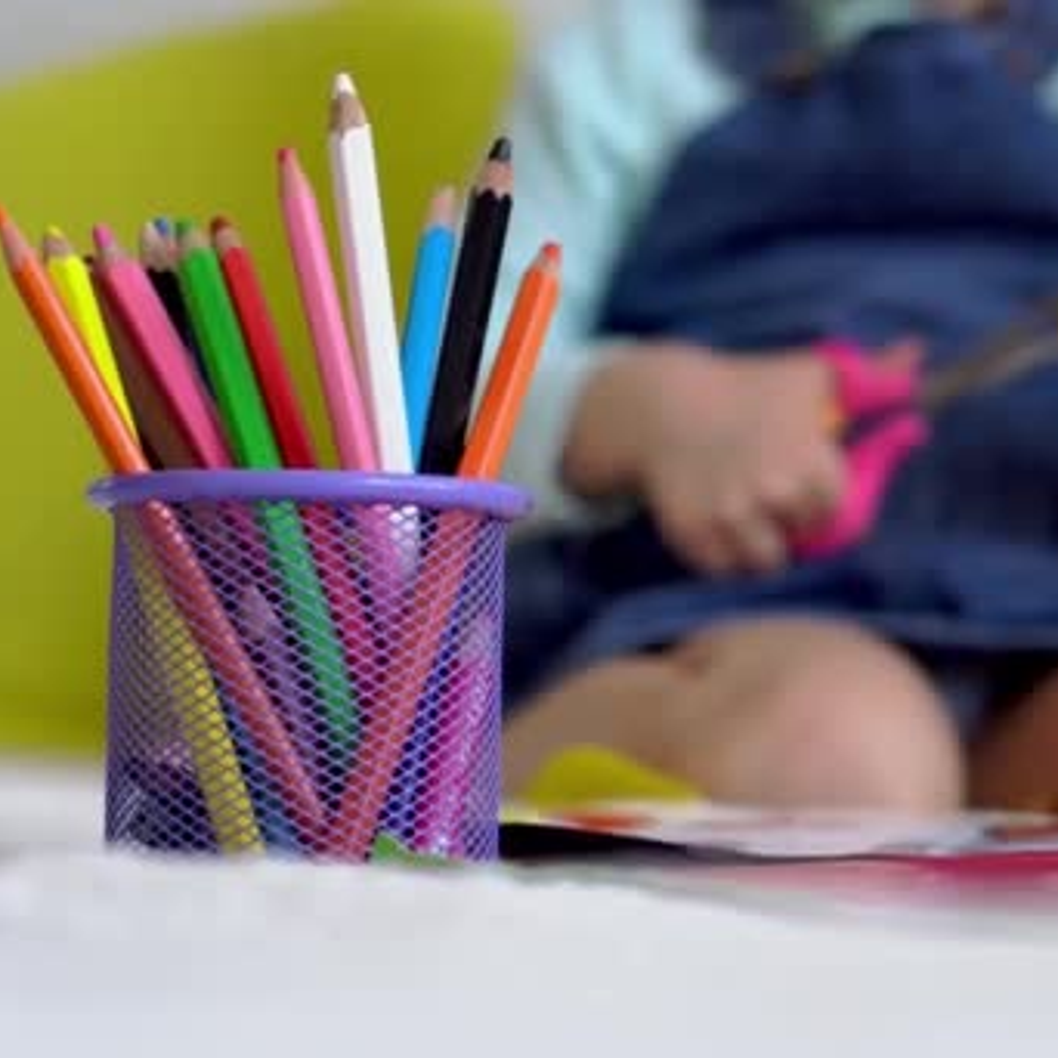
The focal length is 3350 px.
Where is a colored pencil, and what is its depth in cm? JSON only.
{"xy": [165, 555], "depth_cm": 75.2}
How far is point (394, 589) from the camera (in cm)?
75.4
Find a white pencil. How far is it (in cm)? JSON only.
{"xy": [369, 276], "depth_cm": 75.8}
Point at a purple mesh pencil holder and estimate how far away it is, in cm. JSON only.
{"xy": [304, 663], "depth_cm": 75.0}
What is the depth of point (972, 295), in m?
1.455
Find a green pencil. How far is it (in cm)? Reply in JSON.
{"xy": [267, 456], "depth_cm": 76.6}
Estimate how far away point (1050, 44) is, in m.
1.531
